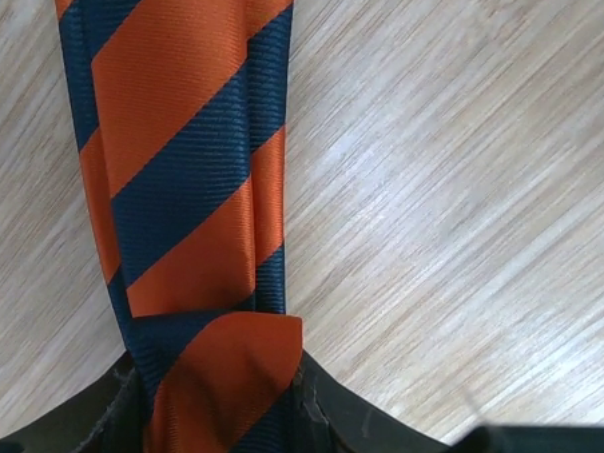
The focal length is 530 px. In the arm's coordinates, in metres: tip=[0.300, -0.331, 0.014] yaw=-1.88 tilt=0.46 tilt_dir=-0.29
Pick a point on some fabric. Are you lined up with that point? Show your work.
Fabric: at (177, 32)
Spot straight below the gripper: (217, 333)
Error right in the image ≈ -0.007 m
Error up in the image ≈ 0.079 m
Image right, in the arm's axes = (cos(yaw), sin(yaw)) = (cos(-1.88), sin(-1.88)) = (-0.304, -0.953)
Image up, in the arm's axes = (-sin(yaw), cos(yaw)) = (0.953, -0.304)
Move = error right · image right + error up · image up = -0.007 · (-0.304, -0.953) + 0.079 · (0.953, -0.304) = (0.077, -0.017) m
Goal = tip + move = (0.300, -0.331) + (0.077, -0.017) = (0.377, -0.348) m
Length of the move = √(0.077² + (-0.017)²) = 0.079 m
Lined up (within 0.02 m)? 0.079 ≥ 0.02, so no
